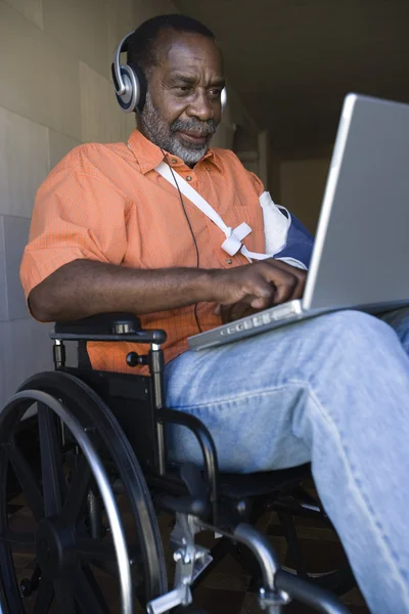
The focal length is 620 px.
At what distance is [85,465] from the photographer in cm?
110

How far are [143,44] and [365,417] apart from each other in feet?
3.46

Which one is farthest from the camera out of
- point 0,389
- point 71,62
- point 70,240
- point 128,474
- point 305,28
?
point 305,28

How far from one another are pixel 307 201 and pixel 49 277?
1224cm

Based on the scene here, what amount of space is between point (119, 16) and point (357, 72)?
12.1 feet

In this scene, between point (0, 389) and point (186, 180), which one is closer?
point (186, 180)

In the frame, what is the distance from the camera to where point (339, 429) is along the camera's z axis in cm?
80

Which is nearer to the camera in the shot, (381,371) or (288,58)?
(381,371)

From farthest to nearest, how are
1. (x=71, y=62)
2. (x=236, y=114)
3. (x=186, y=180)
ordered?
(x=236, y=114)
(x=71, y=62)
(x=186, y=180)

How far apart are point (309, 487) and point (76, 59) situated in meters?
2.04

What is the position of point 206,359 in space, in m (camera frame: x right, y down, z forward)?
(0.00, 0.09, 1.05)

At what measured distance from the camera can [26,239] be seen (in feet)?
7.56

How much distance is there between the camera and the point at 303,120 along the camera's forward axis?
842cm

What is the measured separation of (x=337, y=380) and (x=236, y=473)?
30 cm

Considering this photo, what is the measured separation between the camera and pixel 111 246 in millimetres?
1200

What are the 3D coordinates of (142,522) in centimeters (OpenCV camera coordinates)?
(-9, 32, 93)

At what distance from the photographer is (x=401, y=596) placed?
28.3 inches

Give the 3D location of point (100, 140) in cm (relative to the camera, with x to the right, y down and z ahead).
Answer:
(-50, -79, 297)

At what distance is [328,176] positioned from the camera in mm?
737

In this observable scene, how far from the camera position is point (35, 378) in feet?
3.83

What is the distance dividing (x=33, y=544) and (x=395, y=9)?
15.3ft

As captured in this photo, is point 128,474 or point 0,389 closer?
point 128,474

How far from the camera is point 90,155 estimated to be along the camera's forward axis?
130 centimetres
